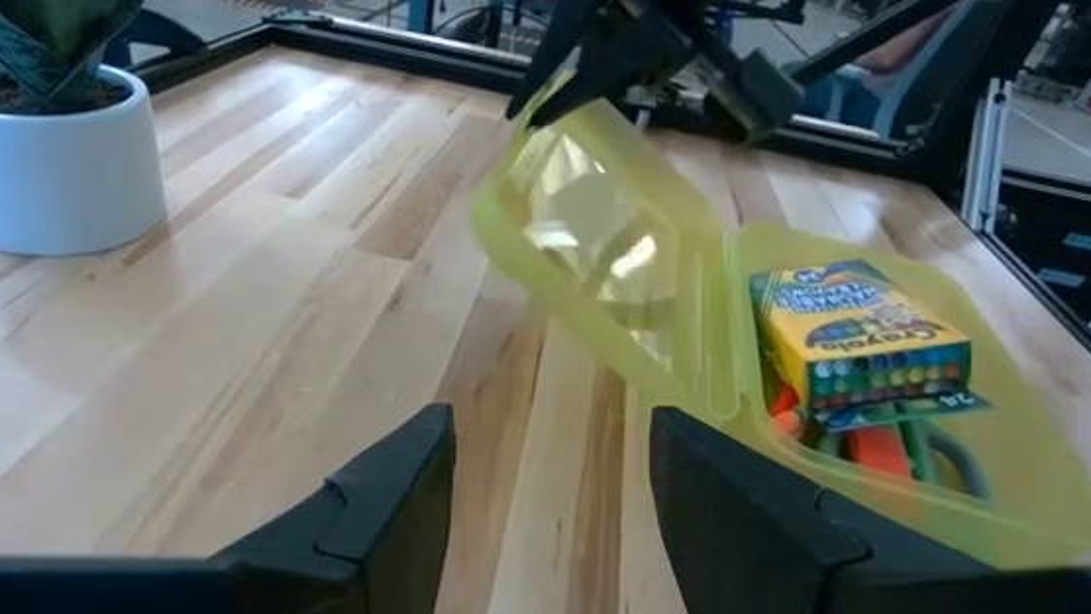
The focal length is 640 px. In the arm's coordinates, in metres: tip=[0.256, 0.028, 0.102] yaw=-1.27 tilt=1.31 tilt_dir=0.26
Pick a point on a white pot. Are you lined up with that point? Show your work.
White pot: pixel (53, 175)
Spot straight below the gripper: below the picture
Error right in the picture: about -0.221 m
Error up in the picture: about 0.214 m
Picture right, in the arm's axes = (cos(yaw), sin(yaw)) = (cos(-1.27), sin(-1.27)) = (0.296, -0.955)
Picture up, in the arm's axes = (-sin(yaw), cos(yaw)) = (0.955, 0.296)
Move = error right * picture right + error up * picture up = -0.221 * (0.296, -0.955) + 0.214 * (0.955, 0.296) = (0.139, 0.274) m
Target = tip + move = (0.256, 0.028) + (0.139, 0.274) = (0.395, 0.302) m
Length of the move = sqrt(0.139^2 + 0.274^2) = 0.307 m
Lined up (within 0.02 m)? 0.307 >= 0.02, so no
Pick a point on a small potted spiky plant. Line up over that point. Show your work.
Small potted spiky plant: pixel (36, 114)
Spot straight below the gripper: below the picture
Error right in the picture: about -0.233 m
Error up in the picture: about 0.231 m
Picture right, in the arm's axes = (cos(yaw), sin(yaw)) = (cos(-1.27), sin(-1.27)) = (0.296, -0.955)
Picture up, in the arm's axes = (-sin(yaw), cos(yaw)) = (0.955, 0.296)
Move = error right * picture right + error up * picture up = -0.233 * (0.296, -0.955) + 0.231 * (0.955, 0.296) = (0.152, 0.291) m
Target = tip + move = (0.256, 0.028) + (0.152, 0.291) = (0.408, 0.319) m
Length of the move = sqrt(0.152^2 + 0.291^2) = 0.328 m
Lined up before the move (within 0.02 m)? 0.328 >= 0.02, so no
